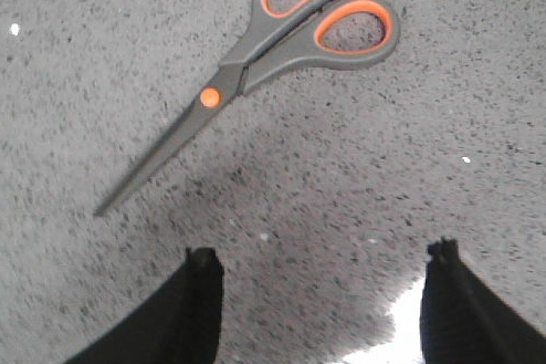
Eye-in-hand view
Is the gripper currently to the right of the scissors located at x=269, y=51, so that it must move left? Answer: yes
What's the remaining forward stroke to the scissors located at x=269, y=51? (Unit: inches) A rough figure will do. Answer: 8
